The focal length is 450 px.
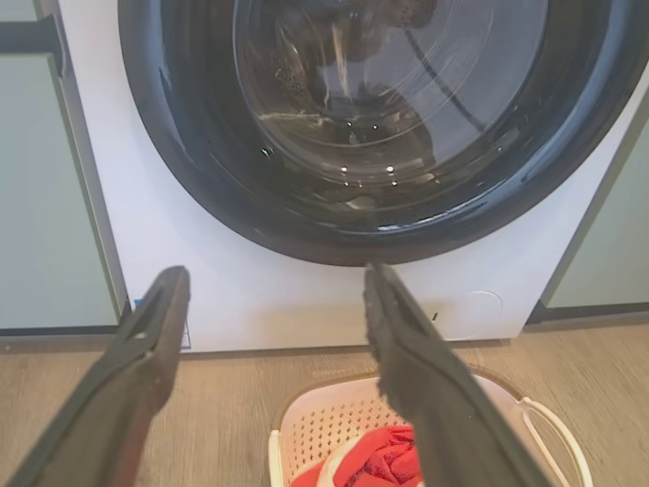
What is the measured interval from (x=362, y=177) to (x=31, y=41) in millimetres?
352

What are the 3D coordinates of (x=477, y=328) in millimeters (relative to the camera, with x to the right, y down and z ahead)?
(238, 134, 735)

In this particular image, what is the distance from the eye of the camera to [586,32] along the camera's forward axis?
41.9 cm

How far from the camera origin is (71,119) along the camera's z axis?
1.390 feet

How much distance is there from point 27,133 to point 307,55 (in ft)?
0.976

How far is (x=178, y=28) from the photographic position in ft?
1.213

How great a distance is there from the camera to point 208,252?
55.0 centimetres

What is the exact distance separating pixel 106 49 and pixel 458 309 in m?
0.572

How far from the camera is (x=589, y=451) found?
25.79 inches

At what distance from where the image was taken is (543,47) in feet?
1.418

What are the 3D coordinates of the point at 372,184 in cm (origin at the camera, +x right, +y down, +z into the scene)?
(5.2, -6.5, 50.4)

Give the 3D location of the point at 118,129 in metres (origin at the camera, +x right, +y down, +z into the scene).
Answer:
(-0.209, -0.115, 0.434)

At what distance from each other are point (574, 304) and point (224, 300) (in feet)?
1.831

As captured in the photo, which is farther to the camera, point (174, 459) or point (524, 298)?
point (524, 298)

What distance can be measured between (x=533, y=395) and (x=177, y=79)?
674 mm

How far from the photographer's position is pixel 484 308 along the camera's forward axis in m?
0.702

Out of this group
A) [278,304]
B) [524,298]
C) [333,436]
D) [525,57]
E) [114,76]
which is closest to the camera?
[114,76]

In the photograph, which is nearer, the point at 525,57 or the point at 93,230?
the point at 525,57

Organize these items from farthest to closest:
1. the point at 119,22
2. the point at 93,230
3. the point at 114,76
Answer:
the point at 93,230
the point at 114,76
the point at 119,22

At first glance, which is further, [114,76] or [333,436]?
[333,436]

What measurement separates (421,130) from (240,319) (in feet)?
1.158

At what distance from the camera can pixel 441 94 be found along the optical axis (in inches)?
19.52

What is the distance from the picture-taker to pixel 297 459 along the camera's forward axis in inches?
22.11
